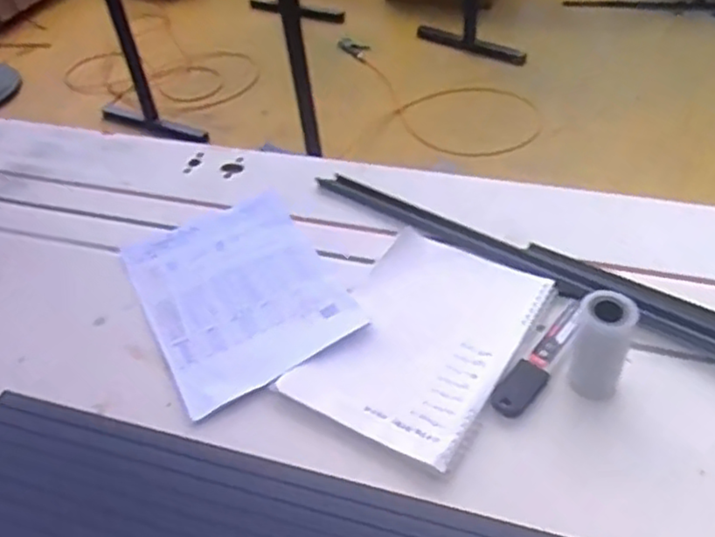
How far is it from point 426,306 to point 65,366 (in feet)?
1.292

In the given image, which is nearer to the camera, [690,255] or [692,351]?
[692,351]

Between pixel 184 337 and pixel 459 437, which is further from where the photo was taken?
pixel 184 337

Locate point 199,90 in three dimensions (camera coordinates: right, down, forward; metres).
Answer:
(-0.635, -0.716, 2.832)

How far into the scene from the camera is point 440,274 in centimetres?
78.8

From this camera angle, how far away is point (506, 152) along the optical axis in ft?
8.024

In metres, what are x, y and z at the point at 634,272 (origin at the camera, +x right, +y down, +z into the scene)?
(0.320, 0.005, 0.813)

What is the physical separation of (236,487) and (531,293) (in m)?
0.367

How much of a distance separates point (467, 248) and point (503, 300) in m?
0.091

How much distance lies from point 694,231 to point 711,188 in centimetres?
164.8

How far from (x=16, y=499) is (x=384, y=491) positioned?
33.5cm

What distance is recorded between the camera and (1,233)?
908mm

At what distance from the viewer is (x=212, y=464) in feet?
2.116

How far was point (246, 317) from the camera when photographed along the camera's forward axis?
78.9 cm

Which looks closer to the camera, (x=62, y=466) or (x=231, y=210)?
(x=62, y=466)

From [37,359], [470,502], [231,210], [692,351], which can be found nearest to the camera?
[470,502]

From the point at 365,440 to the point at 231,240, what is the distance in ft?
1.121

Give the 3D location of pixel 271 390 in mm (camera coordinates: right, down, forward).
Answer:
(-87, 123, 710)

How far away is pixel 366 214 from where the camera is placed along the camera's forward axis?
0.890 metres

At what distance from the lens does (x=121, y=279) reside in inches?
33.09

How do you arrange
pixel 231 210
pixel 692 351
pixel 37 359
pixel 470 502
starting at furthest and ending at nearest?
pixel 231 210 > pixel 37 359 > pixel 692 351 > pixel 470 502

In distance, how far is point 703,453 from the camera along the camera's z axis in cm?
63.0

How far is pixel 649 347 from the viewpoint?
2.303 ft
